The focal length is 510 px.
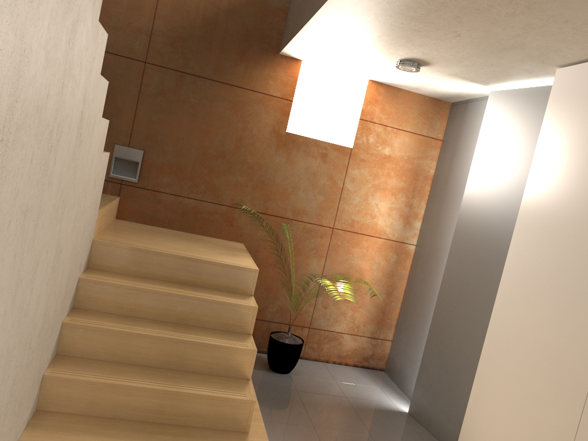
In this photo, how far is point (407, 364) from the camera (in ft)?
14.3

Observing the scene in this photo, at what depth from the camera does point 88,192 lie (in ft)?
8.60

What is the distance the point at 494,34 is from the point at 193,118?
7.75 feet

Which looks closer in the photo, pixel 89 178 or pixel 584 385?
pixel 584 385

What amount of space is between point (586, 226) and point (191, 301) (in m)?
2.16

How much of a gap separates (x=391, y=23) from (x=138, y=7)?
2116mm

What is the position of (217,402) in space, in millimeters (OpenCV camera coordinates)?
(-392, 937, 2624)

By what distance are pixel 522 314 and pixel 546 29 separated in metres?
1.48

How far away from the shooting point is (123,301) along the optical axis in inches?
116

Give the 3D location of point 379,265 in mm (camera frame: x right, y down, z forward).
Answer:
(775, 402, 4598)

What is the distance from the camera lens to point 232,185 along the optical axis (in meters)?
4.24

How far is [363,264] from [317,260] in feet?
1.41

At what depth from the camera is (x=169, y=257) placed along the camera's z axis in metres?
3.22

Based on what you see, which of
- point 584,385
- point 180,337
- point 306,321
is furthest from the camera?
point 306,321

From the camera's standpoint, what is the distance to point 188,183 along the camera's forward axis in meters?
4.17

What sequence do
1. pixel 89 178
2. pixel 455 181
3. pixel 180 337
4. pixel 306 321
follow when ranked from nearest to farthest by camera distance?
pixel 89 178
pixel 180 337
pixel 455 181
pixel 306 321

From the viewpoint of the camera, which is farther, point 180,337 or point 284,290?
point 284,290

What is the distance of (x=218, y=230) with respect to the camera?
4.26 metres

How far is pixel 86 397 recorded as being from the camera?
8.16ft

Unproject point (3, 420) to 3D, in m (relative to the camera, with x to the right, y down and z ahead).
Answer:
(-1.07, 0.73, 1.87)

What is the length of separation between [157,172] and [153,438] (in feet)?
7.36

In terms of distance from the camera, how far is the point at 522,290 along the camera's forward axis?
284 cm

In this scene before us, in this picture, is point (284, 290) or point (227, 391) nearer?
point (227, 391)
